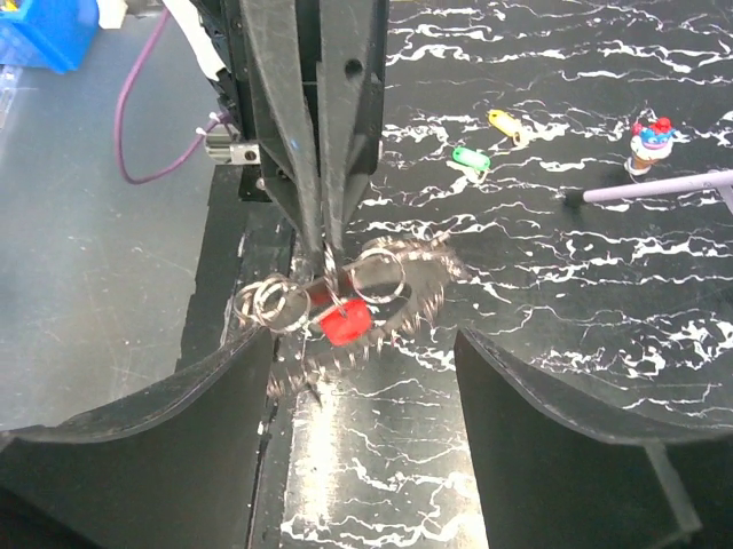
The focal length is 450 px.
The distance between the lens and the yellow key near [502, 120] is 58.8 centimeters.
Of the green key near [466, 157] and the red key near [341, 328], the one with the larger depth is the green key.
The physical length of the red key near [341, 328] comes to roughly 1.9 centimeters.
